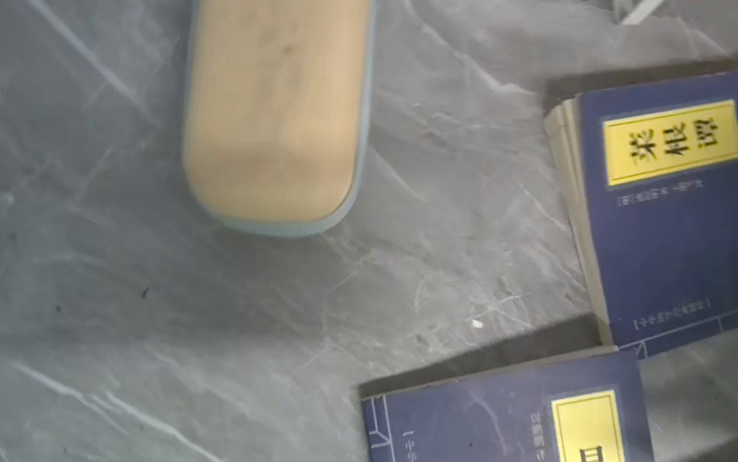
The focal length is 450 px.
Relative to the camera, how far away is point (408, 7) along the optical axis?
0.830 feet

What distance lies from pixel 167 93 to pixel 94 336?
0.361ft

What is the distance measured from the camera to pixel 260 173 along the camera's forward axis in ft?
0.590

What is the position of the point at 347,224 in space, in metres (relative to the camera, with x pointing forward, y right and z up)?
(0.225, -0.010, 0.002)

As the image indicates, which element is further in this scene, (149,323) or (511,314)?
(511,314)

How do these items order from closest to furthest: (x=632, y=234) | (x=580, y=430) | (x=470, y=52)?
(x=580, y=430) < (x=632, y=234) < (x=470, y=52)

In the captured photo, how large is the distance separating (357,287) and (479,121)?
4.23 inches

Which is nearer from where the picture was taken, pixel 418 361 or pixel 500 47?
pixel 418 361

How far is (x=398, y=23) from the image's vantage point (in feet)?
0.821

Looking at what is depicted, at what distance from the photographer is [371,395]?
0.210m

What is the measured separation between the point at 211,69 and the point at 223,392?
12.9 centimetres

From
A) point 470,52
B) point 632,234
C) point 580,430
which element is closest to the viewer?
point 580,430

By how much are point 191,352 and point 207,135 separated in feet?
0.297

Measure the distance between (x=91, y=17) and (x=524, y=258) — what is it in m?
0.240

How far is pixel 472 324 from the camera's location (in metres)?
0.223

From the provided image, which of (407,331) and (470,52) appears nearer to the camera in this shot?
(407,331)

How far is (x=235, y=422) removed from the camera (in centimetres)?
20.1

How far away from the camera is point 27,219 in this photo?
8.25 inches

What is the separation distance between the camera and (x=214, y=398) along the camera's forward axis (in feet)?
0.662

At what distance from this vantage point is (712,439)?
0.729ft

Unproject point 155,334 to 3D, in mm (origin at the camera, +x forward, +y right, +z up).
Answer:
(205, -94, -44)

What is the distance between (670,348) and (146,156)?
0.278 metres

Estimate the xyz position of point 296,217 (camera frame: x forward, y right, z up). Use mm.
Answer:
(186, -29, 4)
